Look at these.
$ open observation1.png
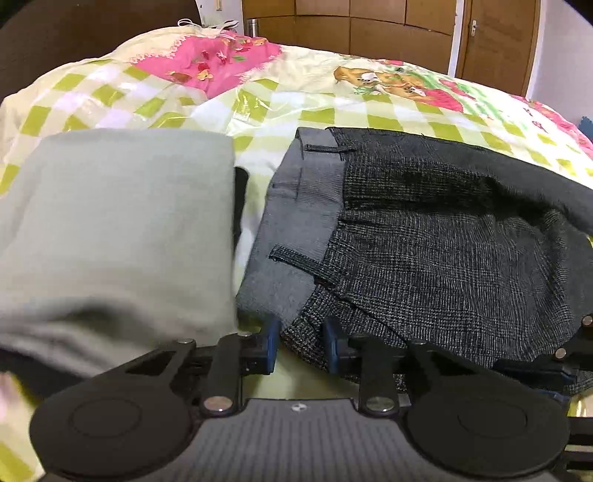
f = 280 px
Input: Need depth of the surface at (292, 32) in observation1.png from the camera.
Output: The depth is 167.8 cm.
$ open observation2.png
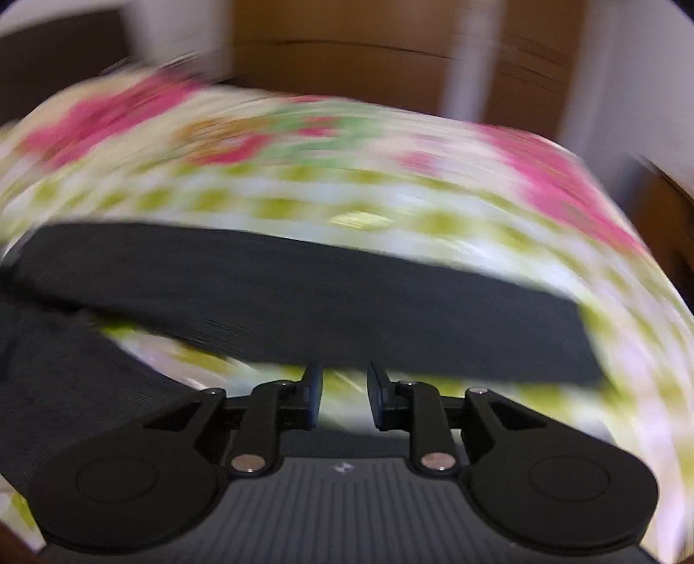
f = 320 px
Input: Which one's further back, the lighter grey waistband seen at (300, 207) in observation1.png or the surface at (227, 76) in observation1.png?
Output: It would be the surface at (227, 76) in observation1.png.
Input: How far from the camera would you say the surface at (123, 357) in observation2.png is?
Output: 21.5 cm, roughly.
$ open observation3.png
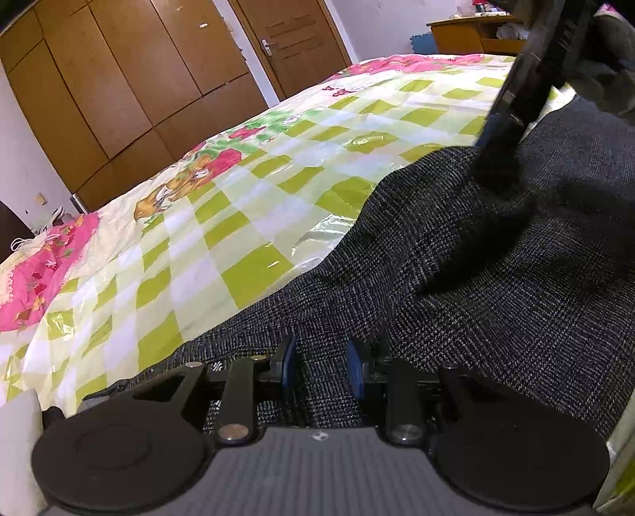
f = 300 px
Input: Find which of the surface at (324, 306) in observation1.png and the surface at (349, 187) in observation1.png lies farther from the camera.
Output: Farther: the surface at (349, 187) in observation1.png
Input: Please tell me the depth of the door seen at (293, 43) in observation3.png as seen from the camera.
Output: It's roughly 220.3 cm from the lens.
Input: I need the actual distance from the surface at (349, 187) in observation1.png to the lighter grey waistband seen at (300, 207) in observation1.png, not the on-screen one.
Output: Roughly 4.7 cm in a straight line.
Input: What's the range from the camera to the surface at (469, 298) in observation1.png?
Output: 16.7 cm or so.
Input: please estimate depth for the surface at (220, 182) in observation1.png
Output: The camera is 19.8 cm from the surface at (220, 182) in observation1.png.
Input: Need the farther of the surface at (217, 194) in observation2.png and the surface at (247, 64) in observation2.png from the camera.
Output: The surface at (247, 64) in observation2.png is the farther one.
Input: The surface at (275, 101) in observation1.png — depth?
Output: It's roughly 42.9 cm from the lens.
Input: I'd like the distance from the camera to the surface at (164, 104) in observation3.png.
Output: About 166.3 cm from the camera.
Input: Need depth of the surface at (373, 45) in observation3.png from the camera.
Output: Depth: 216.0 cm.
